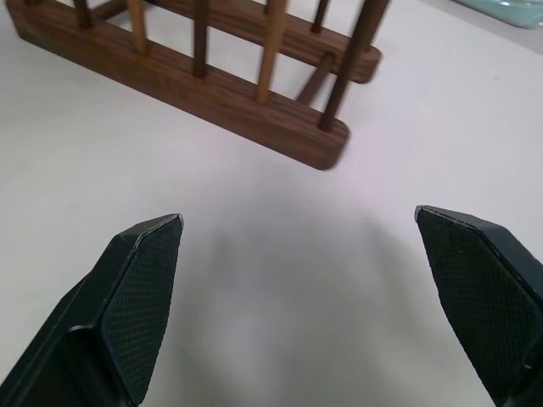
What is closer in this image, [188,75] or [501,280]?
[501,280]

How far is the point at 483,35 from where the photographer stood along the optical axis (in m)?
0.306

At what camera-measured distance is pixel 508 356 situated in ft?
0.210

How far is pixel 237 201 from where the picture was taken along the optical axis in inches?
5.83

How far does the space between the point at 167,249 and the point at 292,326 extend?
55 mm

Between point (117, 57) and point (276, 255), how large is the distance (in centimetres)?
13.5

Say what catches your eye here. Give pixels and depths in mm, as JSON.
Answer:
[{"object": "rack", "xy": [211, 85], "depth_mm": 170}]

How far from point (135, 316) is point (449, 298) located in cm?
7.6

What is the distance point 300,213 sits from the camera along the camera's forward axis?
0.149 metres

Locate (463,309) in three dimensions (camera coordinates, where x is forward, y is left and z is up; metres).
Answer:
(0.079, -0.046, -0.025)

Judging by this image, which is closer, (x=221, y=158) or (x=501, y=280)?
(x=501, y=280)

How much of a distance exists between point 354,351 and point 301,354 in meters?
0.018

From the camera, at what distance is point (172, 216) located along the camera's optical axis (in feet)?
0.315

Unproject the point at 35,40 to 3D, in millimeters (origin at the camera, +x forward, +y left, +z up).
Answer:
(190, 133, 94)

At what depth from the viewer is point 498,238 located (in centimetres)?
7.1

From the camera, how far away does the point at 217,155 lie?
0.164 meters

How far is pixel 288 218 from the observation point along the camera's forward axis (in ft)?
0.481

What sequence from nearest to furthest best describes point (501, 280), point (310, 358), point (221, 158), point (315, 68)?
point (501, 280) → point (310, 358) → point (221, 158) → point (315, 68)
